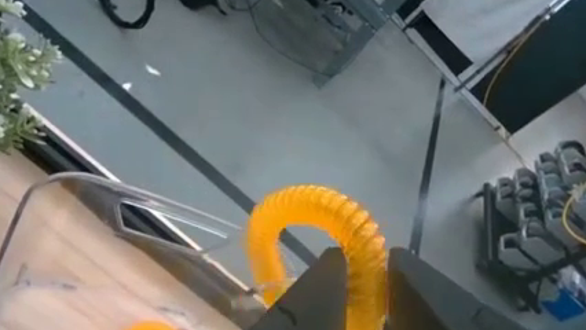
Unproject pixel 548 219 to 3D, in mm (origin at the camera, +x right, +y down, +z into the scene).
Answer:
(1429, 303, 2377)

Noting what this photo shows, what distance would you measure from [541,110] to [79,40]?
437.7cm

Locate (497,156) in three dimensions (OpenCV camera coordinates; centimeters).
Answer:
(195.4, -8.5, 413.6)

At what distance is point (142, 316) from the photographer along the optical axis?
333 mm

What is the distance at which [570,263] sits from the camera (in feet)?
7.819

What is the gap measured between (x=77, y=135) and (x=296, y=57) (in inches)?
59.75

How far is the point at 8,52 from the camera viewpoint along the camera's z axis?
0.179 meters

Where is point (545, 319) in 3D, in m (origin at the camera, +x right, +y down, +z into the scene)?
(1.631, 0.998, 2.702)

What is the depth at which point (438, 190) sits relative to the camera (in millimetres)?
2874

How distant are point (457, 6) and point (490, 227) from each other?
2.430m

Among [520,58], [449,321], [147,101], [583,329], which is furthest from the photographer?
[520,58]

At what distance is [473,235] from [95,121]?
7.670ft

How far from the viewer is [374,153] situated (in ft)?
8.611

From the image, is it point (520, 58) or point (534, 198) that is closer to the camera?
point (534, 198)

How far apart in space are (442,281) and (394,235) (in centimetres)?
224.2

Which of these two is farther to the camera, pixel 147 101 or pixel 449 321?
pixel 147 101

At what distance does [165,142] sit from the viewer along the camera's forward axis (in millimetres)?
1655

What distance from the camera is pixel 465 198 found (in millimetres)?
3092

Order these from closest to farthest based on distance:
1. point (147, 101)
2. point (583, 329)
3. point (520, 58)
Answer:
1. point (147, 101)
2. point (583, 329)
3. point (520, 58)

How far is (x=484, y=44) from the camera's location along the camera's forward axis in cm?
436.3

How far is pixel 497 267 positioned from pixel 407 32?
2716mm

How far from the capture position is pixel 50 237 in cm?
32.9

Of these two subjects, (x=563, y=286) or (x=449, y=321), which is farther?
(x=563, y=286)
